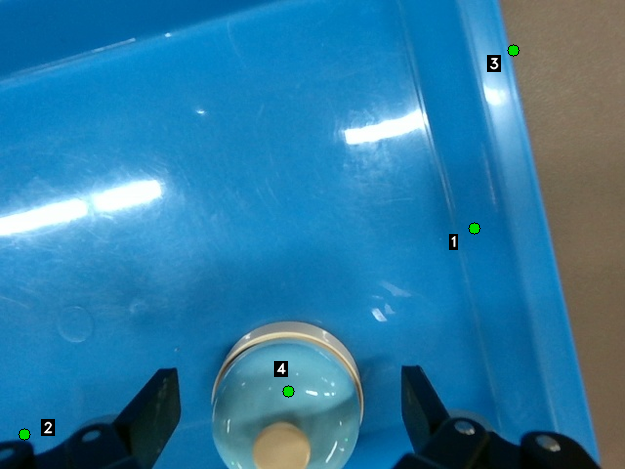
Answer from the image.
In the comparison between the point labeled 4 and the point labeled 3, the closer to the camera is the point labeled 4.
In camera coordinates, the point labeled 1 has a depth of 151 mm.
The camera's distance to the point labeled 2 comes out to 172 mm.
